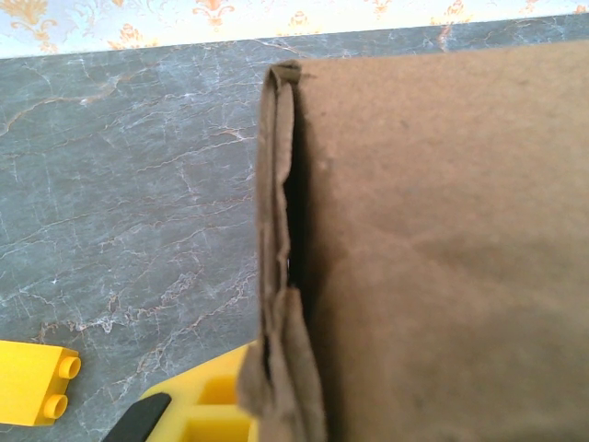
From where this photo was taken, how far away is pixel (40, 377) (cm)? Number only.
15.7
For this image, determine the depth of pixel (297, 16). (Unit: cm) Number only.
30.7
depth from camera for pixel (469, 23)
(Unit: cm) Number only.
30.5
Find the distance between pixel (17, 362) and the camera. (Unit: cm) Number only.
15.9
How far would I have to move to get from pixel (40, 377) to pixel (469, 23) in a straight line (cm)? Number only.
38.3
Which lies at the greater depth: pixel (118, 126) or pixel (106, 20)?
pixel (106, 20)
